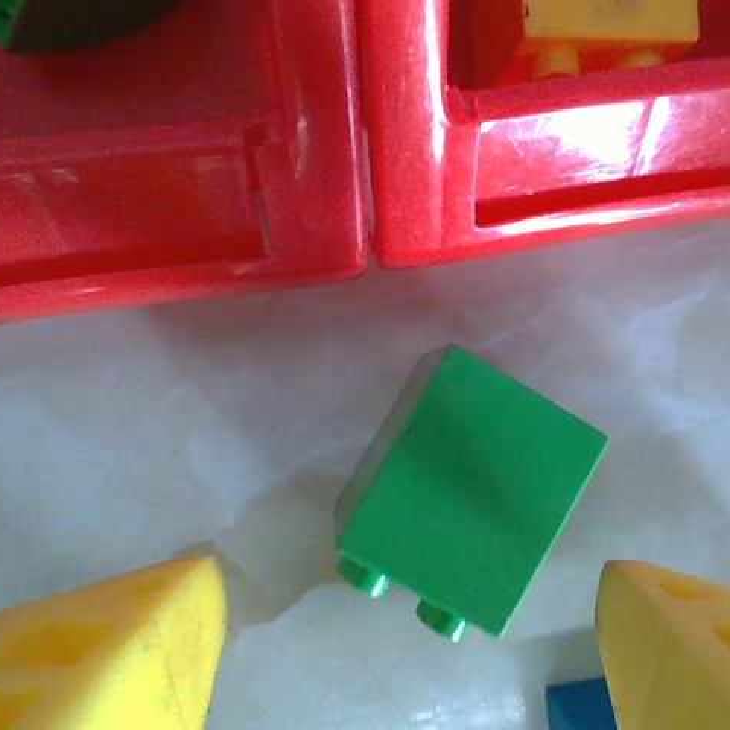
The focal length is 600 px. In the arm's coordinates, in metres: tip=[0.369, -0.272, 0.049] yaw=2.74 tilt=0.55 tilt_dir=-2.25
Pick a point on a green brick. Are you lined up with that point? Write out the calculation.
Green brick: at (470, 487)
Where the gripper would land: (410, 586)
Gap right in the image ≈ 0.010 m
Gap up in the image ≈ 0.016 m
Image right, in the arm's axes = (cos(yaw), sin(yaw)) = (cos(2.74), sin(2.74)) = (-0.920, 0.391)
Image up, in the arm's axes = (-sin(yaw), cos(yaw)) = (-0.391, -0.920)
Move = gap right * image right + gap up * image up = 0.010 * (-0.920, 0.391) + 0.016 * (-0.391, -0.920) = (-0.015, -0.011) m
New position = tip + move = (0.369, -0.272) + (-0.015, -0.011) = (0.354, -0.283) m
Length of the move = sqrt((-0.015)^2 + (-0.011)^2) = 0.019 m
Lined up (within 0.02 m)? 0.019 < 0.02, so yes
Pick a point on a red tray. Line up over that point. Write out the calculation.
Red tray: at (408, 183)
Where the gripper would land: (410, 586)
Gap right in the image ≈ -0.003 m
Gap up in the image ≈ 0.061 m
Image right, in the arm's axes = (cos(yaw), sin(yaw)) = (cos(2.74), sin(2.74)) = (-0.920, 0.391)
Image up, in the arm's axes = (-sin(yaw), cos(yaw)) = (-0.391, -0.920)
Move = gap right * image right + gap up * image up = -0.003 * (-0.920, 0.391) + 0.061 * (-0.391, -0.920) = (-0.021, -0.057) m
New position = tip + move = (0.369, -0.272) + (-0.021, -0.057) = (0.348, -0.329) m
Length of the move = sqrt((-0.021)^2 + (-0.057)^2) = 0.061 m
Lined up already (within 0.02 m)? 0.061 >= 0.02, so no
